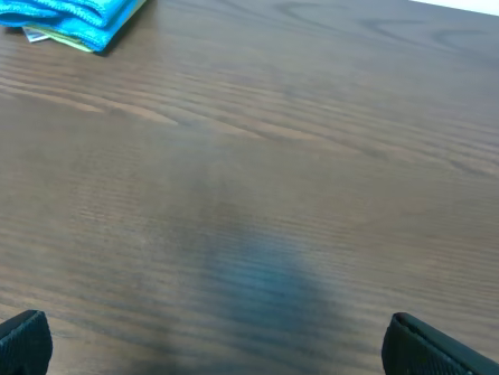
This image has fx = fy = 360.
> how much further does the gripper need to advance to be level with the cloth at pixel <88, 20>
[A] 11.4 in [B] 7.3 in
[A] 11.4 in
> Up-down offset from the TCP line to the cloth at pixel <88, 20>, per the wrist camera?
[A] up by 3.0 in [B] down by 3.0 in
[A] up by 3.0 in
> The cloth at pixel <88, 20>, left or right of the fingertips, and how much?
[A] left by 4.4 in [B] right by 4.4 in
[A] left by 4.4 in
